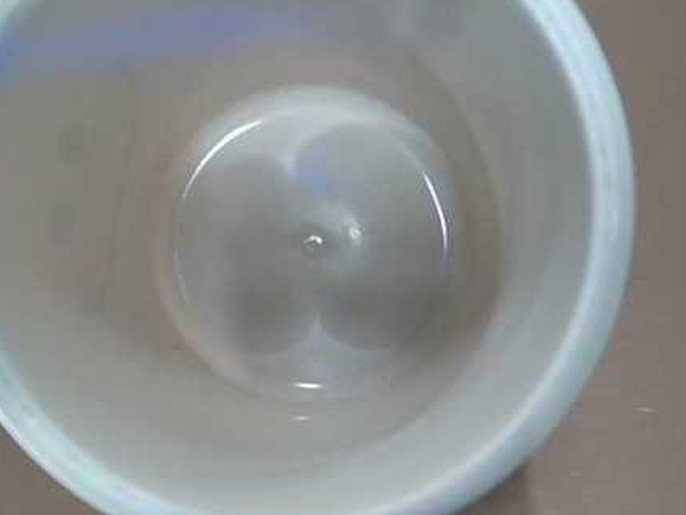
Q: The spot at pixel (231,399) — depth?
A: The distance from the camera to the spot at pixel (231,399) comes out to 15.6 cm.
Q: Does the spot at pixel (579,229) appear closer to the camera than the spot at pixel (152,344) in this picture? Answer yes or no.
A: Yes.
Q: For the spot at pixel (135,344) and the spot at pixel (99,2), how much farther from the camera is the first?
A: The front-to-back separation from the spot at pixel (99,2) back to the spot at pixel (135,344) is 2.6 cm.
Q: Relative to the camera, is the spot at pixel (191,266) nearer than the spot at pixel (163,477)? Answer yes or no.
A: No.
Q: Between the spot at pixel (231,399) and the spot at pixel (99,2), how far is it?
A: The straight-line distance between the spot at pixel (99,2) and the spot at pixel (231,399) is 9.4 cm.
